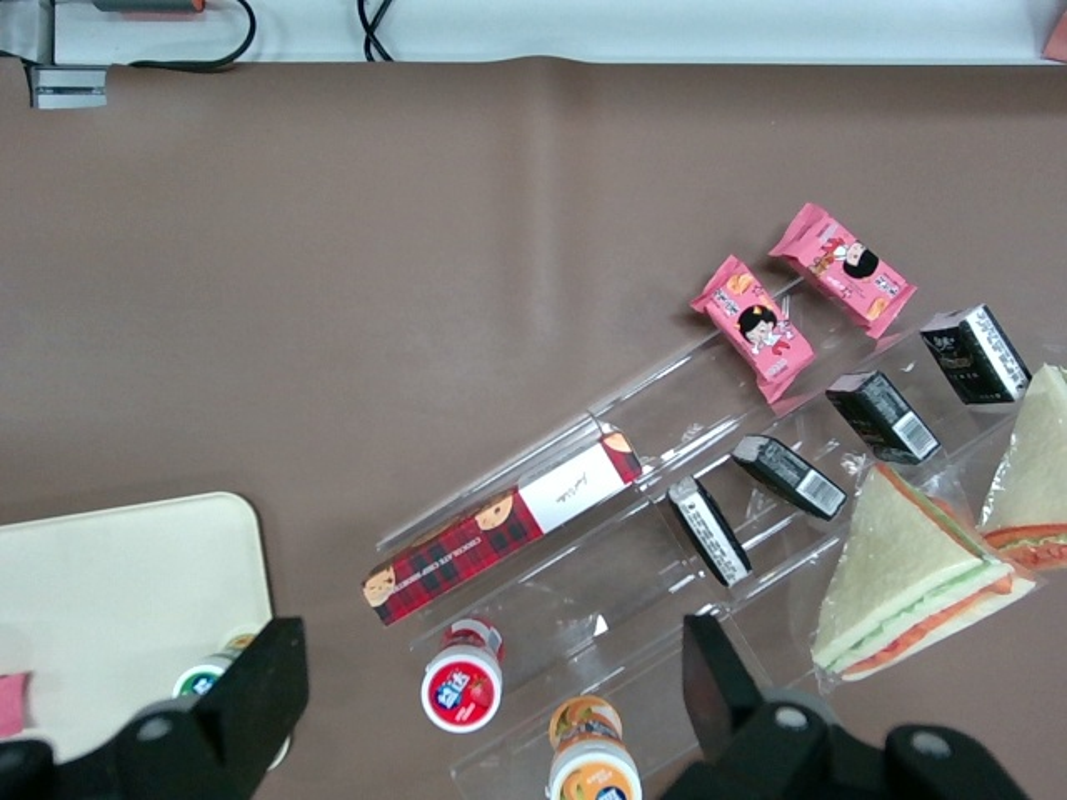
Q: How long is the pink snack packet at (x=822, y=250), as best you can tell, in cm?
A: Best guess, 12.2 cm.
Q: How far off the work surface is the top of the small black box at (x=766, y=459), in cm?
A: Its top is 14.3 cm up.
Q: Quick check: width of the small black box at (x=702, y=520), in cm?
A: roughly 3.0 cm
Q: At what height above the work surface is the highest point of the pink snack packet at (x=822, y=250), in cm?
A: It reaches 6.7 cm.
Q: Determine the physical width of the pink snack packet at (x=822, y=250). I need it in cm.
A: About 5.2 cm across.
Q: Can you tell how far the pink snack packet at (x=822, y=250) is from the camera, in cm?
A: It's about 54.9 cm away.
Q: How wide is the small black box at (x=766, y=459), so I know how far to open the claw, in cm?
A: Probably around 3.0 cm.
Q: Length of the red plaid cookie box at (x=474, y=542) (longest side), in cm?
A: 23.6 cm, roughly.
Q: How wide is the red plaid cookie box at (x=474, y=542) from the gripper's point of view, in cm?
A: About 4.0 cm across.
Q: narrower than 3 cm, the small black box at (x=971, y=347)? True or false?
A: false
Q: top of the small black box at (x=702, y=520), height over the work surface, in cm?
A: Its top is 14.3 cm up.
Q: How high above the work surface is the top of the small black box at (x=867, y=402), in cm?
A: Its top is 14.3 cm up.
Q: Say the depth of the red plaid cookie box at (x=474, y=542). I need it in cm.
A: Approximately 49.7 cm.
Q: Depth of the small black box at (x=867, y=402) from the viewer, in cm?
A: That's 46.9 cm.
